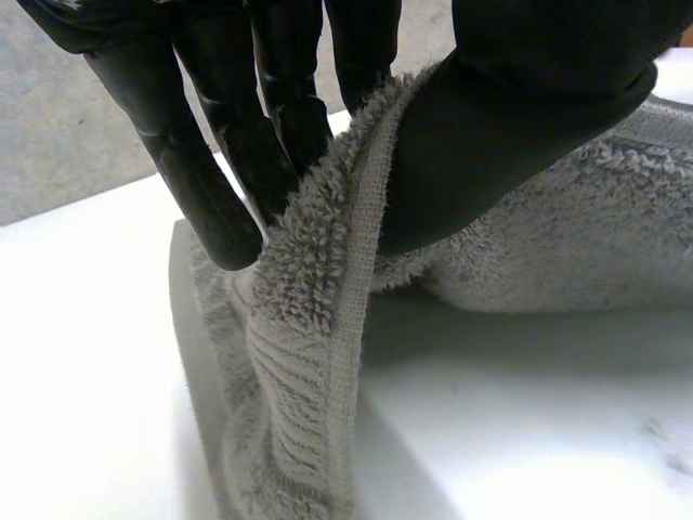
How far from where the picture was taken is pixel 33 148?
1.880 ft

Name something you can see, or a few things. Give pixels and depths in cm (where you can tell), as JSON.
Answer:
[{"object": "towel", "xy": [309, 359]}, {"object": "desk", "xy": [88, 359], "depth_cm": 28.8}]

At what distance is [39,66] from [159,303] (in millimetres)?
437

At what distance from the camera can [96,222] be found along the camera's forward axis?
52.1 centimetres

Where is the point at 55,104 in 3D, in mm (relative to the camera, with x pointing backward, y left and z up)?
(-566, 392, 214)

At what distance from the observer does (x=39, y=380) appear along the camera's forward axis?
0.919ft

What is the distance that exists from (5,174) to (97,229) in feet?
0.656

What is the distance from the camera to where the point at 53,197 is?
0.605 meters

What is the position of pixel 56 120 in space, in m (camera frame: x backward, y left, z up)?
(-0.573, 0.396, 0.195)

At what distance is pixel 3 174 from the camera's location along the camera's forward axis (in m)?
0.569

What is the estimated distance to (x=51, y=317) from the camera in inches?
13.58

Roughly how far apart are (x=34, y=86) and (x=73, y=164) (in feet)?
0.344

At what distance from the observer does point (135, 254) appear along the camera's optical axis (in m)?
0.414

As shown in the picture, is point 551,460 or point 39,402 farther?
point 39,402

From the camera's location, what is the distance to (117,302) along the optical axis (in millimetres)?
343

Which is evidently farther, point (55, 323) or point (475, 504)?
point (55, 323)

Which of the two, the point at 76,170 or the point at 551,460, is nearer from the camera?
the point at 551,460

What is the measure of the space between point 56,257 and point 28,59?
0.283 m
